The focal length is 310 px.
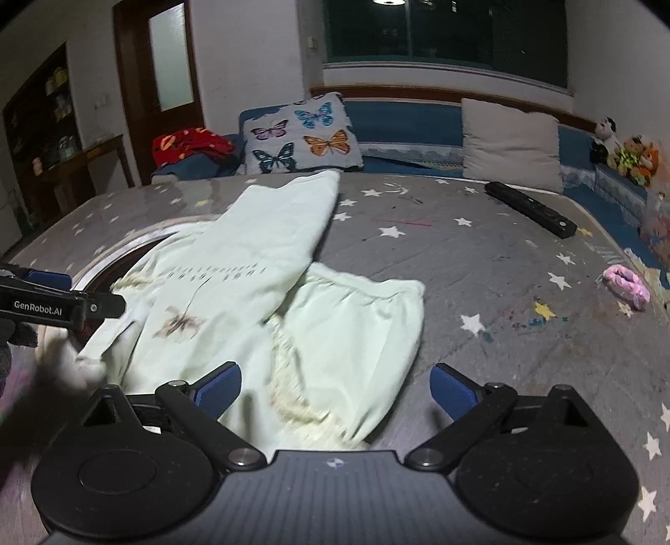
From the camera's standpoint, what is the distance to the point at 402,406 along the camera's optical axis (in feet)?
0.587

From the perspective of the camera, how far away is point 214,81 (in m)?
1.730

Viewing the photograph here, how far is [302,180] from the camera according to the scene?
432 millimetres

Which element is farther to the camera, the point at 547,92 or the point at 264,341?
the point at 547,92

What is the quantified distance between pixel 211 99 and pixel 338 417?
2383mm

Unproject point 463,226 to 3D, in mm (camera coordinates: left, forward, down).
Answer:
(-158, 355, -79)

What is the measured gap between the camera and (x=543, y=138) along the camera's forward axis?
1.277 metres

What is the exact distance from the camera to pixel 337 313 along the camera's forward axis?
0.785ft

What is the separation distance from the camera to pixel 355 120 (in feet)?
5.370

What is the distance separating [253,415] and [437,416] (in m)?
0.108

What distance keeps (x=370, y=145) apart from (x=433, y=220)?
5.007ft

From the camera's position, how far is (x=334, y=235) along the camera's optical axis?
1.149 feet

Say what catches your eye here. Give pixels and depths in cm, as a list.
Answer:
- star-patterned worktop (482, 260): 29.5 cm
- pale green shirt (251, 268): 26.4 cm

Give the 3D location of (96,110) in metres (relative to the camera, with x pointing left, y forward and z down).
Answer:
(2.262, 1.924, -1.708)

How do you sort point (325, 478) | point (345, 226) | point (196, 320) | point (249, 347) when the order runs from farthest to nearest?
point (345, 226) > point (196, 320) > point (249, 347) > point (325, 478)

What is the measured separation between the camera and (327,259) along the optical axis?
0.314 meters

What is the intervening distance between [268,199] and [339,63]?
2334mm

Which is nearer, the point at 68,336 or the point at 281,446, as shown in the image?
the point at 281,446
